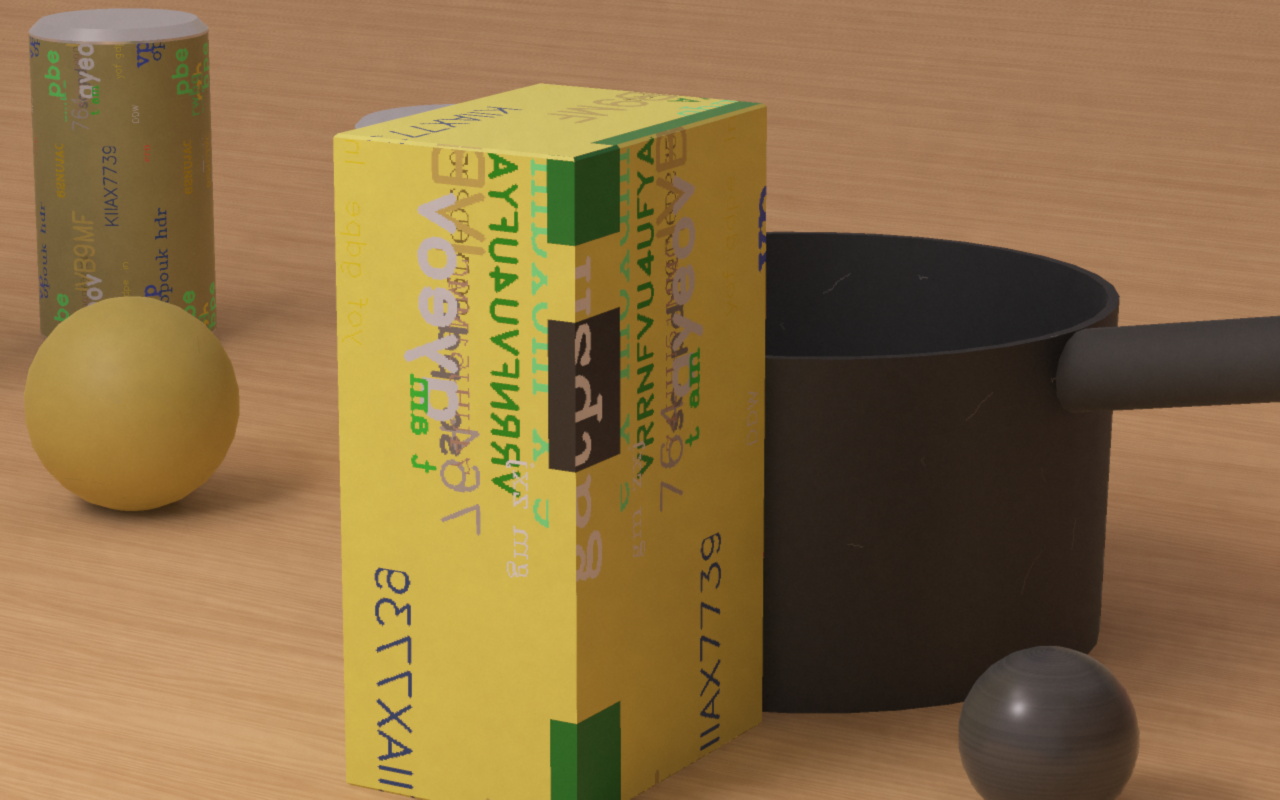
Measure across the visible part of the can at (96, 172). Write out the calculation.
Real size ≈ 6.5 cm
Endpoints: (34, 175), (211, 168)
Apparent size = √((211 − 34)² + (175 − 168)²) = 177 px
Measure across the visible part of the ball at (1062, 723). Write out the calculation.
Real size ≈ 4.1 cm
Endpoints: (959, 723), (1137, 723)
Apparent size = 1137 − 959 = 178 px
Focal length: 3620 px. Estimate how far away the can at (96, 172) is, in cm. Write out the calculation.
Depth = focal length × real size / apparent size = 3620 × 6.5 / 177 = 132.9 cm
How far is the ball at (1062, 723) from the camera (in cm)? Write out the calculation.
Depth = focal length × real size / apparent size = 3620 × 4.1 / 178 = 83.4 cm
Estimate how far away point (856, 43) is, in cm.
215.1
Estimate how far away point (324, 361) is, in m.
1.336
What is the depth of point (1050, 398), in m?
0.945
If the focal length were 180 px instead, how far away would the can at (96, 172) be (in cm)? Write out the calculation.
Depth = focal length × real size / apparent size = 180 × 6.5 / 177 = 6.6 cm
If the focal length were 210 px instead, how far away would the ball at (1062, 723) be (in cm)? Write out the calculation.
Depth = focal length × real size / apparent size = 210 × 4.1 / 178 = 4.8 cm
